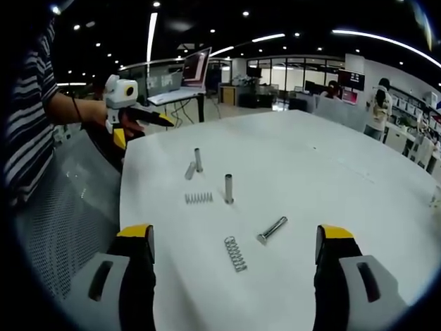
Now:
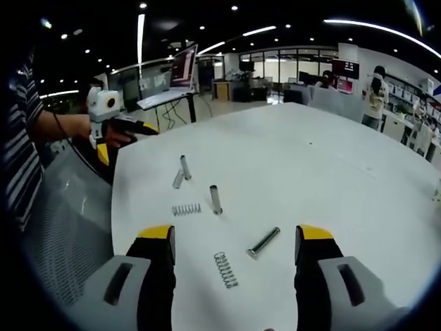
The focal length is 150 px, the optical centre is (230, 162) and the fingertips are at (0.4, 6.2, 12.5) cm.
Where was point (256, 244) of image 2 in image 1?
[266, 230]
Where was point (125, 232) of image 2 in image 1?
[135, 217]
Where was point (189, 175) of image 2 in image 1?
[201, 168]
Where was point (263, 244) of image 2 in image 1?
[272, 230]
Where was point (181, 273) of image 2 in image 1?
[191, 256]
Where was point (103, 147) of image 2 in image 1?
[121, 132]
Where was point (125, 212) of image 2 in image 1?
[135, 199]
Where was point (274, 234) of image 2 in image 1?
[282, 222]
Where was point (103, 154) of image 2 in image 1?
[120, 138]
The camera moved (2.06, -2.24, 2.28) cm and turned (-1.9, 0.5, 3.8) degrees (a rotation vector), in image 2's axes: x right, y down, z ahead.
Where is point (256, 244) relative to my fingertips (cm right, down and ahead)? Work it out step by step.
In image 1: (266, 230)
Lens distortion: too large to triangulate
Estimated depth ≈ 18.7 cm
Right of the camera ≈ 3.7 cm
Down from the camera ≈ 11.6 cm
Offset = (right, down, depth) − fingertips = (3.7, 11.6, 18.7) − (0.4, 6.2, 12.5) = (3.3, 5.4, 6.2) cm
Between the fingers? no
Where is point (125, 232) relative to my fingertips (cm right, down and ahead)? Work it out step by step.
In image 1: (135, 217)
Lens distortion: too large to triangulate
Estimated depth ≈ 20.2 cm
Right of the camera ≈ -19.3 cm
Down from the camera ≈ 12.8 cm
Offset = (right, down, depth) − fingertips = (-19.3, 12.8, 20.2) − (0.4, 6.2, 12.5) = (-19.7, 6.6, 7.7) cm
Between the fingers? no
